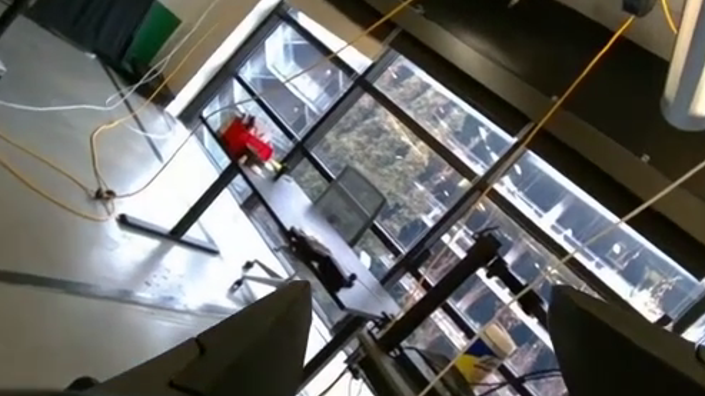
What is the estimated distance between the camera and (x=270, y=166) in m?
2.958

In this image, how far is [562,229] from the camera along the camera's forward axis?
326.8cm

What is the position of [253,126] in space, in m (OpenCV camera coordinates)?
(-0.568, -0.413, 2.764)

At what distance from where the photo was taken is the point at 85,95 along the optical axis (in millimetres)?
3936

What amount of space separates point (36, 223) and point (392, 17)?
341.2 cm

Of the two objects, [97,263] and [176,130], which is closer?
[97,263]

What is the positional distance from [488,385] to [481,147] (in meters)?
2.664

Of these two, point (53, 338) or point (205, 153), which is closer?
point (53, 338)

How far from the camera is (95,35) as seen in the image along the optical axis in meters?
4.692

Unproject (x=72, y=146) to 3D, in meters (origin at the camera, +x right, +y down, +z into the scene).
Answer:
(-1.794, -0.327, 3.105)

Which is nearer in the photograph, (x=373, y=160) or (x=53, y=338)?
(x=53, y=338)

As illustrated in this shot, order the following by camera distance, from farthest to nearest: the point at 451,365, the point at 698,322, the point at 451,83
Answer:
the point at 451,83, the point at 698,322, the point at 451,365

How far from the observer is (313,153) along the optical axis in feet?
14.678

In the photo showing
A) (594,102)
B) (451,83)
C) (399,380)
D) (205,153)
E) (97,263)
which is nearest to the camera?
(399,380)

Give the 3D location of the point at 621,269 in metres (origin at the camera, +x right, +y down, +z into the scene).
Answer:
(1.857, 0.491, 3.037)

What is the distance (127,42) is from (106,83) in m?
0.669

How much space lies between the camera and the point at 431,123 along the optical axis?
4.007 meters

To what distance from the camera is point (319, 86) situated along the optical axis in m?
4.705

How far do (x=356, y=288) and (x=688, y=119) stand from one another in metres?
1.648

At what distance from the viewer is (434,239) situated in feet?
11.920

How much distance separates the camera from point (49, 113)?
10.548 feet

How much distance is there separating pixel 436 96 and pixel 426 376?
10.728 ft

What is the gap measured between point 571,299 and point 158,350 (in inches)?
93.46
